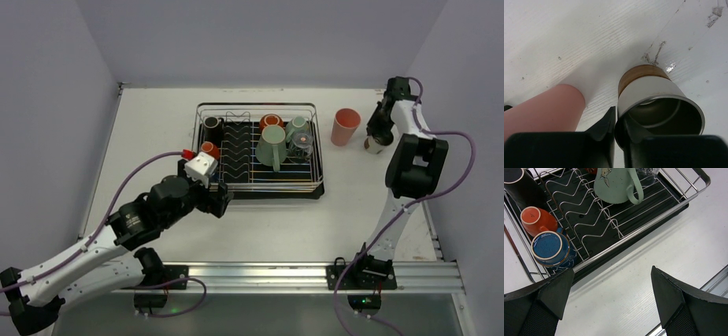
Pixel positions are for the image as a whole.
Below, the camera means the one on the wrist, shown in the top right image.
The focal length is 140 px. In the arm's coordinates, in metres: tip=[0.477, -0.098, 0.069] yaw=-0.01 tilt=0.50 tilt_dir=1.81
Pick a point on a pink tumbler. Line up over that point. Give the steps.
Pink tumbler: pixel (542, 108)
Going straight down, the gripper lands at: (619, 95)
Offset right in the picture: about -0.066 m
Offset up in the picture: about 0.005 m (measured parallel to the ground, though from here the point appears below the landing spot)
Picture right, in the arm's axes = (cos(yaw), sin(yaw)) = (cos(-0.01), sin(-0.01)) = (1.000, -0.010)
Picture up, in the arm's axes = (-sin(yaw), cos(yaw)) = (0.010, 1.000)
Move = offset right * picture right + offset up * picture up = -0.066 * (1.000, -0.010) + 0.005 * (0.010, 1.000) = (-0.066, 0.006) m
Goal = tip + move = (0.477, -0.098) + (-0.066, 0.006) = (0.411, -0.092) m
Distance to move = sqrt((-0.066)^2 + 0.006^2) = 0.066 m
Lined up before moving (within 0.02 m)? 0.066 >= 0.02, so no
